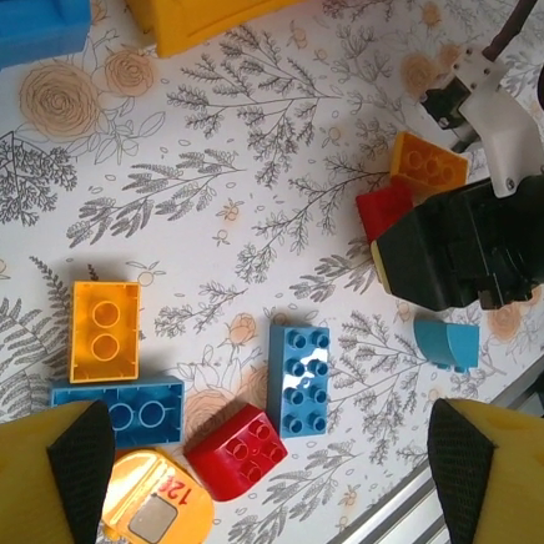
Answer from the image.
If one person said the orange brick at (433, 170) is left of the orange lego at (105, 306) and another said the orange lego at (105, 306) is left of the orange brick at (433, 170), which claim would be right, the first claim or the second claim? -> the second claim
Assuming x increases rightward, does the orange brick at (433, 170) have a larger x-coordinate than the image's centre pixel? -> yes
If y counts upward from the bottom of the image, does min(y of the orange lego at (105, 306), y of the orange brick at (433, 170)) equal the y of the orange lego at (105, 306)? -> yes
